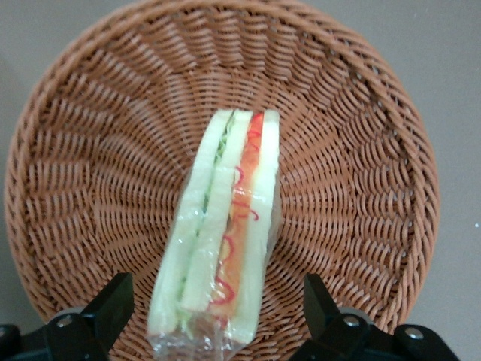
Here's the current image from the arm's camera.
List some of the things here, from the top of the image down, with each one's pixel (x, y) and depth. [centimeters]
brown wicker basket: [104, 147], 23.8 cm
wrapped sandwich: [206, 299], 12.6 cm

